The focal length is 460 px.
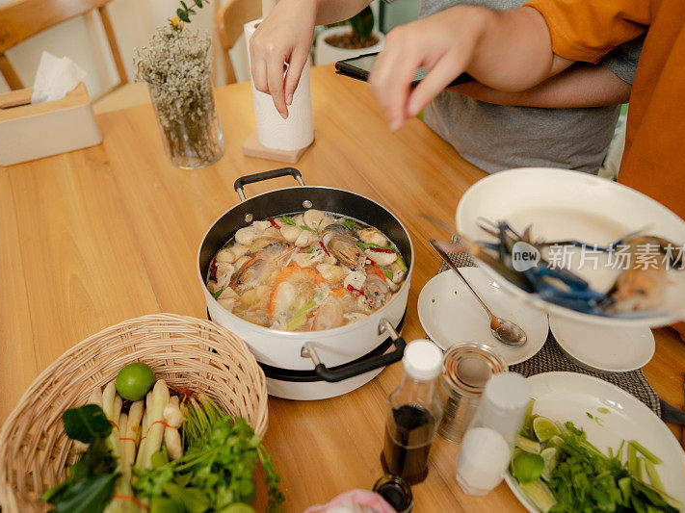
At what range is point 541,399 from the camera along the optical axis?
0.78 m

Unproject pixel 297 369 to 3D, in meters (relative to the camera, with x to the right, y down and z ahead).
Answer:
(-0.07, 0.19, 0.75)

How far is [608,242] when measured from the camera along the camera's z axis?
62cm

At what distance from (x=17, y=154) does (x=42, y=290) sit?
61 centimetres

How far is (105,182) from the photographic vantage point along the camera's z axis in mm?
1367

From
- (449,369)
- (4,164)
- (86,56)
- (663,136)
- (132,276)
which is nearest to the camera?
(449,369)

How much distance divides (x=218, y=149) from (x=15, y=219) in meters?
0.59

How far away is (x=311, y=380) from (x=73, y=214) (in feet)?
3.00

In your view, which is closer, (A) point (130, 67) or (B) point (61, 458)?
(B) point (61, 458)

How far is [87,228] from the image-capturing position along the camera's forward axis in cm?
122

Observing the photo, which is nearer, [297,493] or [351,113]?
[297,493]

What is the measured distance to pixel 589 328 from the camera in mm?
909

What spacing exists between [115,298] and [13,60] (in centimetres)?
192

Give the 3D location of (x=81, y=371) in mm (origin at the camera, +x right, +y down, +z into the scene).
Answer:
(-431, 191, 751)

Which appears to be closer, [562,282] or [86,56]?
[562,282]

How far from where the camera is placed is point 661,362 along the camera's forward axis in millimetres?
896

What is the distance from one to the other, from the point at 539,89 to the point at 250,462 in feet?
3.56

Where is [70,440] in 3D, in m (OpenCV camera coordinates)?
(-0.43, 0.29, 0.72)

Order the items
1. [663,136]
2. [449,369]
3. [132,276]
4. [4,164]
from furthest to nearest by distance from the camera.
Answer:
[4,164] → [132,276] → [663,136] → [449,369]

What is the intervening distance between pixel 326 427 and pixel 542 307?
18.6 inches

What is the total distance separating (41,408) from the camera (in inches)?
27.4

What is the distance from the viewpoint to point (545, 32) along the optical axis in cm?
99

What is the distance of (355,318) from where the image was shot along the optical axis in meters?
0.82
